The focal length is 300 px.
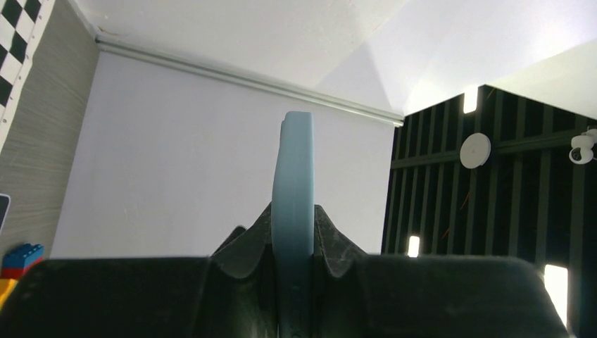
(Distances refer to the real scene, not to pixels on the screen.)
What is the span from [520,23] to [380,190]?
2.065 ft

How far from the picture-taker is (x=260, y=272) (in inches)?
2.69

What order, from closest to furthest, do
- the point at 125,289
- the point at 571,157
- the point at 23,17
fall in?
the point at 125,289 < the point at 23,17 < the point at 571,157

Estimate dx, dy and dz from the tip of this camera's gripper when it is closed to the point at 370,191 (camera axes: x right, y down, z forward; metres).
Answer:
(0.250, 0.057, 0.892)

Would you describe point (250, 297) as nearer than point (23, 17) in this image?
Yes

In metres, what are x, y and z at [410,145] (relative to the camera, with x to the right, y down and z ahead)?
(1.023, -0.224, 2.784)

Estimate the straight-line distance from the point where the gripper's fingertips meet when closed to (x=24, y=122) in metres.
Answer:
0.599

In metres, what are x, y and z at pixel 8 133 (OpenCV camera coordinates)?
(-0.460, -0.058, 0.478)

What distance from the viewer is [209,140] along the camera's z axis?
0.874m

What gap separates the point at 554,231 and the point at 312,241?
2034 mm

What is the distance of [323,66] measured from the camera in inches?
30.82

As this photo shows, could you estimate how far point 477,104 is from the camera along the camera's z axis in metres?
2.147

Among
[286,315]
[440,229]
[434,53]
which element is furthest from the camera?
[440,229]

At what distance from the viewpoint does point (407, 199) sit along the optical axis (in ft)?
8.955

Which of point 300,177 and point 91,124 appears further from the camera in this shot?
point 91,124

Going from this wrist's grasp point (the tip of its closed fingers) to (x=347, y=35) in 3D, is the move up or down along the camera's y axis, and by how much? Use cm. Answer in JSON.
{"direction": "up", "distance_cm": 29.8}

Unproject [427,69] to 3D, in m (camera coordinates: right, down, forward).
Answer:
(0.311, -0.242, 0.729)

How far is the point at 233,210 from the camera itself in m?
0.882

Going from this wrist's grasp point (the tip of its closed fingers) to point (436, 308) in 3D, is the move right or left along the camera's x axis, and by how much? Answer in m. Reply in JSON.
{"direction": "right", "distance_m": 0.017}

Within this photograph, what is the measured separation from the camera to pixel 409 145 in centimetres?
278.4

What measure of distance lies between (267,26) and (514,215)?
1.810 m

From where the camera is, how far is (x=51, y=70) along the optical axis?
22.28 inches

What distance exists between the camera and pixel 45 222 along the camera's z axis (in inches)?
25.57

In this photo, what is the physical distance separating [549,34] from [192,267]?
74.1cm

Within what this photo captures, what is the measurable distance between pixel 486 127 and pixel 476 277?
2405mm

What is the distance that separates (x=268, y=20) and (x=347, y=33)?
0.537 ft

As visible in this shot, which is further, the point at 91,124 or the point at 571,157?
the point at 571,157
